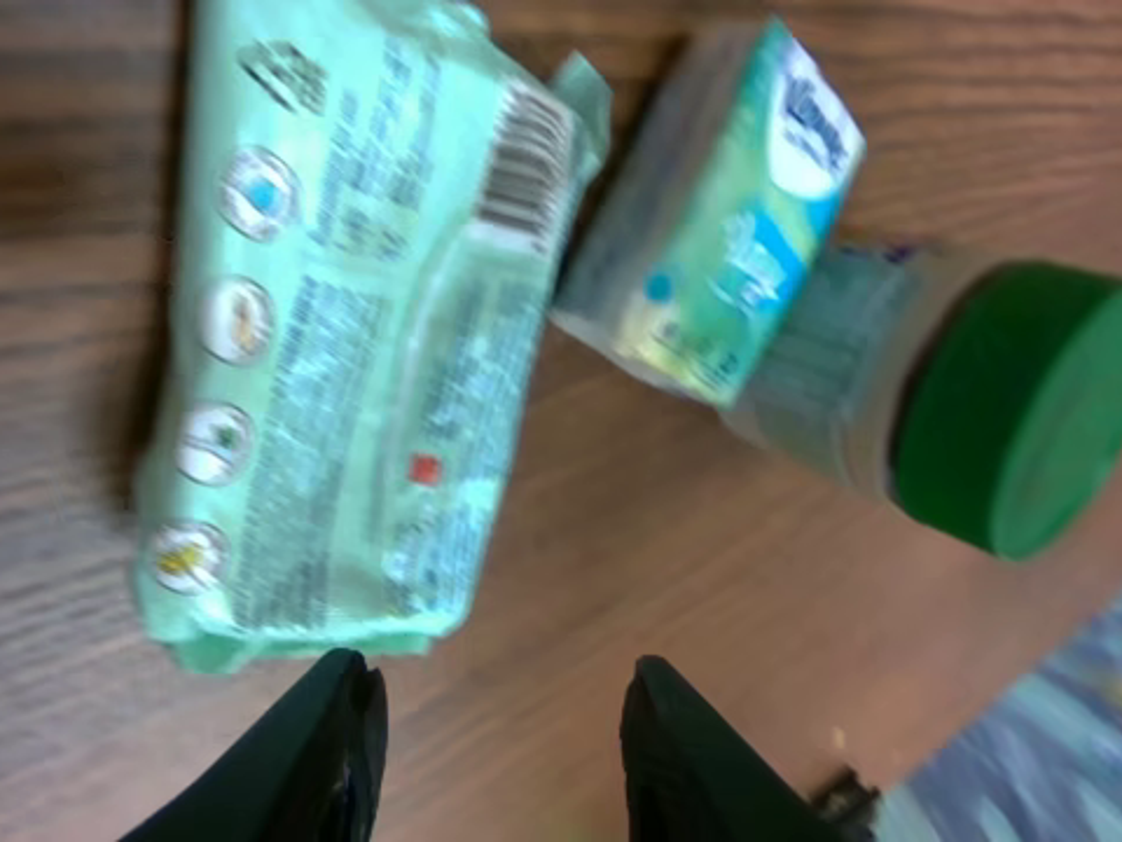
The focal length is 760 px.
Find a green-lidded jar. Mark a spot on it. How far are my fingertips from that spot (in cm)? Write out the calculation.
Where the fingertips would meet: pixel (487, 692), depth: about 9.5 cm
Green-lidded jar: pixel (952, 382), depth: about 15.7 cm
Forward = object depth - fingertip depth = 15.7 - 9.5 = 6.2 cm
Right of the fingertips: about 9.6 cm
Down from the fingertips: about -4.2 cm
Distance = sqrt(forward^2 + right^2 + down^2) = sqrt(6.2^2 + 9.6^2 + (-4.2)^2) = 12.2 cm
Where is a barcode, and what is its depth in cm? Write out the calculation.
Position in the image: (522, 199)
Edge pixels: (511, 247), (549, 100)
Apparent span = sqrt((549 - 511)^2 + (247 - 100)^2) = 152 px
Real span: about 2.7 cm
Depth = focal length * real span / apparent span = 760 * 2.7 / 152 = 13.5 cm
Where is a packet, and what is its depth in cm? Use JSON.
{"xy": [714, 221], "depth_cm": 15.9}
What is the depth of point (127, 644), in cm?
15.3
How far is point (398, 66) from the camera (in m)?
0.122
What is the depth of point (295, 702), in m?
0.077
